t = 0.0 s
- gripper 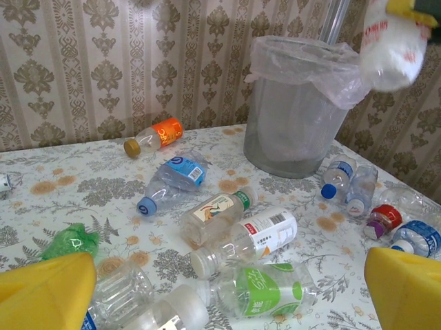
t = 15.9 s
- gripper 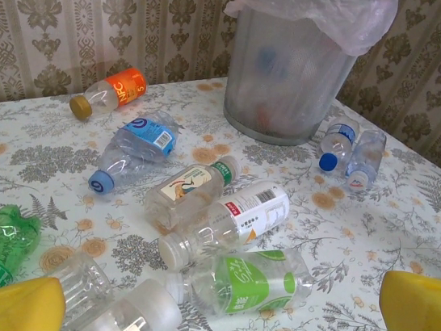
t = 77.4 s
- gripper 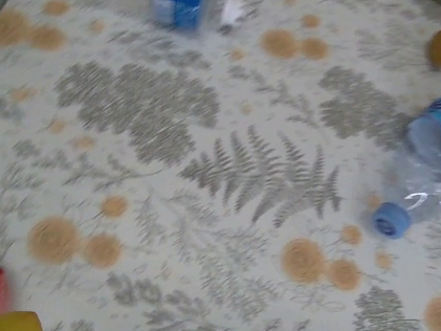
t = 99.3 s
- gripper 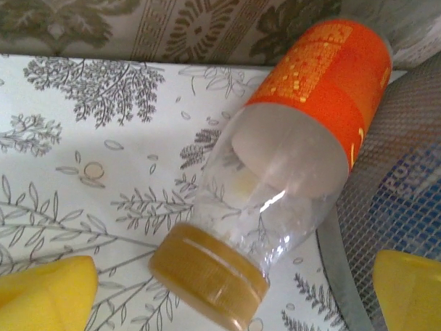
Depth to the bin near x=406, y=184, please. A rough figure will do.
approximately 5 inches
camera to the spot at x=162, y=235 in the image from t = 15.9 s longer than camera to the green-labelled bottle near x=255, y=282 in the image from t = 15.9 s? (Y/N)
Y
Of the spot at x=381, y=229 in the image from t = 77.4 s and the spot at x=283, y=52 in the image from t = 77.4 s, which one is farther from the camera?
the spot at x=283, y=52 in the image from t = 77.4 s
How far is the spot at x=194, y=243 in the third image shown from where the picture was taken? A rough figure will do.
approximately 14 inches
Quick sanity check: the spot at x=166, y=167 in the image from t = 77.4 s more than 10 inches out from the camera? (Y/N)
Y
